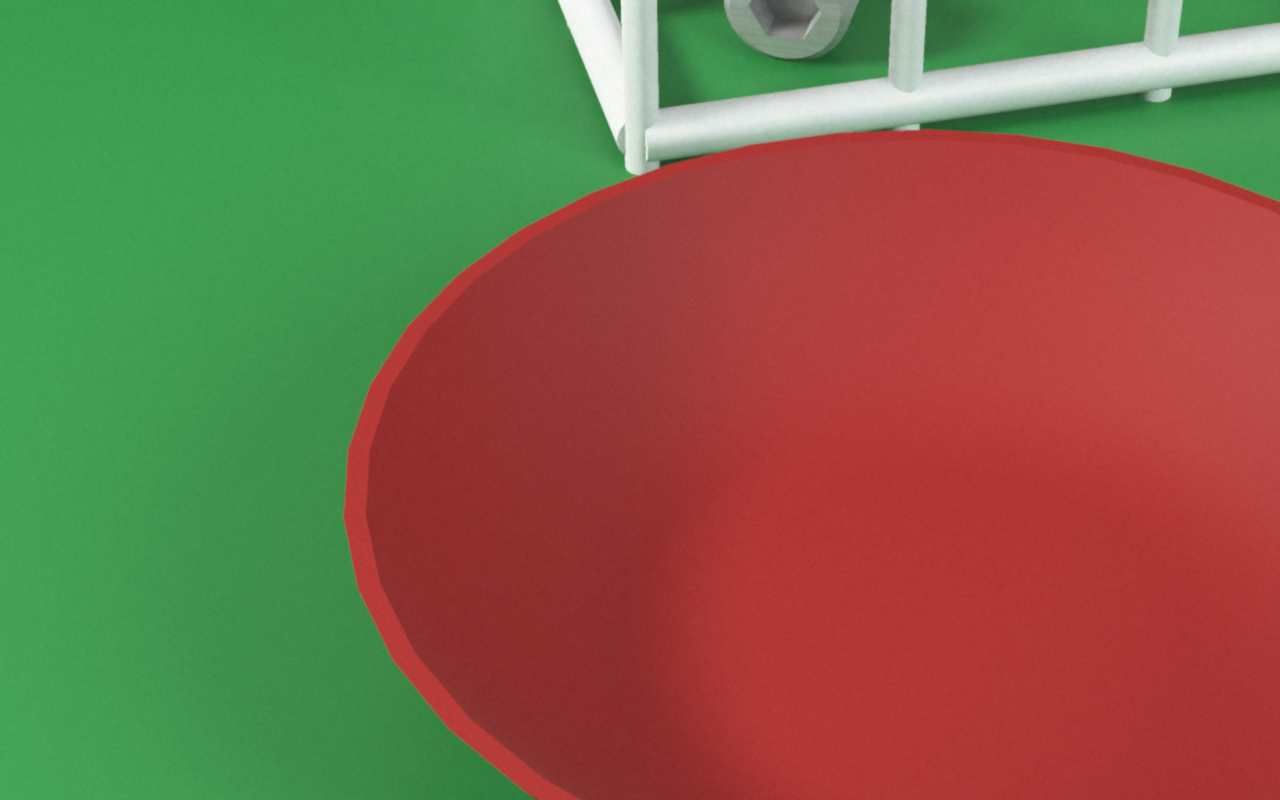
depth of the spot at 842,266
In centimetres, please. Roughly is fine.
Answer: 43 cm
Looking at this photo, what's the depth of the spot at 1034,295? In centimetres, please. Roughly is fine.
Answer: 43 cm
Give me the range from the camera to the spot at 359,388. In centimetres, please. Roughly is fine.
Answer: 44 cm
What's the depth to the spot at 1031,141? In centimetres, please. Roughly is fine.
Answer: 43 cm
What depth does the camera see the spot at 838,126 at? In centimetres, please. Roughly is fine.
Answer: 49 cm
